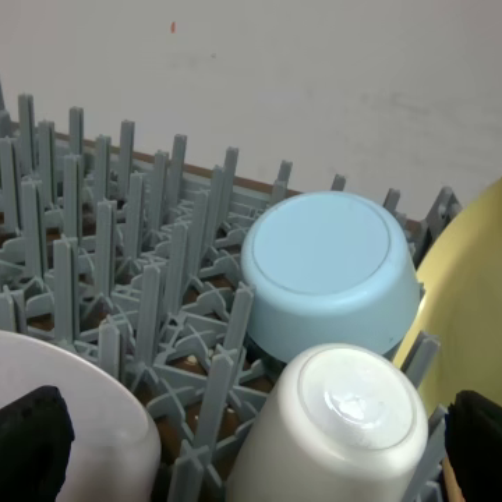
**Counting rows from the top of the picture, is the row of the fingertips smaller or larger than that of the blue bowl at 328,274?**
Larger.

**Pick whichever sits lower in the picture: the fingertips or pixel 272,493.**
Pixel 272,493.

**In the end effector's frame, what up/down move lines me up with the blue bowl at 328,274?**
Down 4.8 cm.

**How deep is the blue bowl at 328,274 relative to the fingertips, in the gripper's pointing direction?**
Approximately 14.6 cm.

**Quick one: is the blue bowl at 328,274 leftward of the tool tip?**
No.

